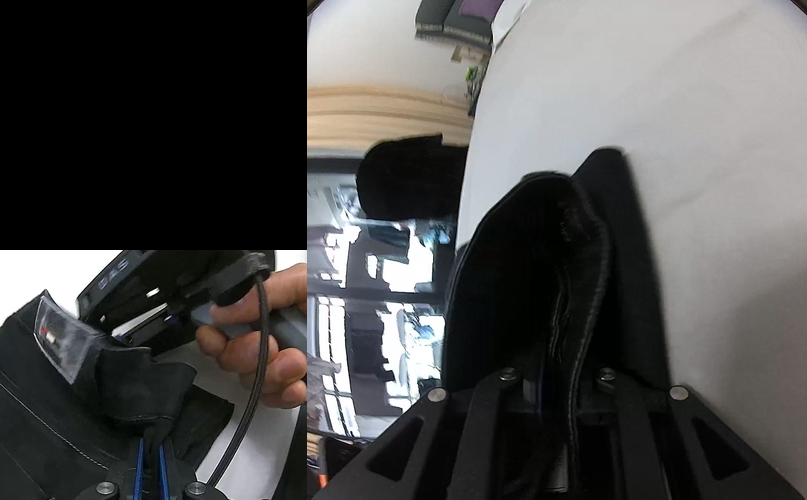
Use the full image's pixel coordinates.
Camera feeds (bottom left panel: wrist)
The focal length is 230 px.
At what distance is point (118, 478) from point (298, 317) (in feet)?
0.476

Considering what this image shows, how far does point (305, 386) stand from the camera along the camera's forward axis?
127 millimetres

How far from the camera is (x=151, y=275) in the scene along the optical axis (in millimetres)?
127

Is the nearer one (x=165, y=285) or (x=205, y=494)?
(x=205, y=494)

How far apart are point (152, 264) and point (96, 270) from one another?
0.976ft

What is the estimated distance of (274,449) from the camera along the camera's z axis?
0.185m

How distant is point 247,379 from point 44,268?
0.418m

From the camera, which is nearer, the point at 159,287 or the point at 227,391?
the point at 159,287

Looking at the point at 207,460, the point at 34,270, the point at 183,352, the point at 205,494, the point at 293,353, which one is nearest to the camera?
the point at 205,494

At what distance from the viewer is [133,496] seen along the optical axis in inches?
3.14

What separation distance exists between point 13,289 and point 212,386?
365mm

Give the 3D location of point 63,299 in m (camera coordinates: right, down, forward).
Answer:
(-0.131, -0.112, 0.310)

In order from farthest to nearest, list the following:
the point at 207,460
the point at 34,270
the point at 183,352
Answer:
1. the point at 34,270
2. the point at 183,352
3. the point at 207,460

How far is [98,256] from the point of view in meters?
0.412

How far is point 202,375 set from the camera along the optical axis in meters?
0.227

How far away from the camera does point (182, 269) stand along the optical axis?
12.9 centimetres

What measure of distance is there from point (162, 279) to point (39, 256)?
439 millimetres

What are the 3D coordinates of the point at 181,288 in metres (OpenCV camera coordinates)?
(0.019, -0.057, 0.144)

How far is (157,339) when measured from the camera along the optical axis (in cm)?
20.3

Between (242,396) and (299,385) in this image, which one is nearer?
(299,385)

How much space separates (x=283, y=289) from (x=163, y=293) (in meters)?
0.077

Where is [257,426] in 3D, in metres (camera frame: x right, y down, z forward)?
(0.098, 0.048, 0.199)

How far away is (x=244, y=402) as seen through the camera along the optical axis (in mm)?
209
